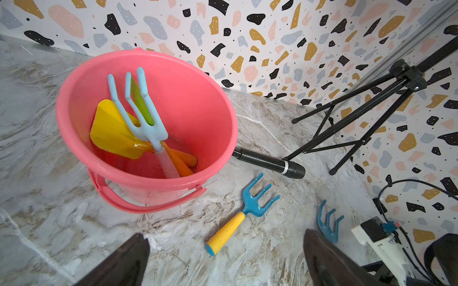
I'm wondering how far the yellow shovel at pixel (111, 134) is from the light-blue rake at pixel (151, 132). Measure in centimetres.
That's roughly 5.2 cm.

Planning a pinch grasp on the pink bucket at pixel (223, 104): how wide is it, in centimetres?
Approximately 20.3 cm.

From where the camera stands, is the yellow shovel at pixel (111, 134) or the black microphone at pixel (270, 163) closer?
Looks like the yellow shovel.

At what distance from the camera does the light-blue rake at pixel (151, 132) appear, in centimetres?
Estimated at 24.9 cm.

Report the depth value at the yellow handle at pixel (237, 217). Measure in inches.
The yellow handle at pixel (237, 217) sits about 13.7 in away.

